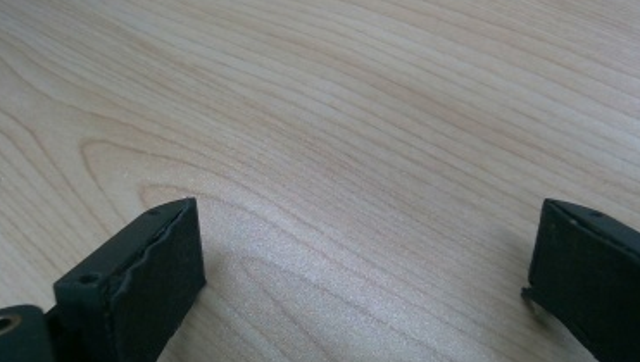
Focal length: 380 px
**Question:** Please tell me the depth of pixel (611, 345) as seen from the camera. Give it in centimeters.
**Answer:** 6.5 cm

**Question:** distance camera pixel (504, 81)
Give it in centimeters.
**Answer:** 12.7 cm

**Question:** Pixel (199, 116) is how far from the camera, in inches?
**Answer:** 4.8 in

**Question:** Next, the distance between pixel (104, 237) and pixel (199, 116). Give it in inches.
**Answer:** 1.8 in

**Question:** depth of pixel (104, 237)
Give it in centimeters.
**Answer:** 10.2 cm

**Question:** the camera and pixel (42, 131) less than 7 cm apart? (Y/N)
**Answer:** N

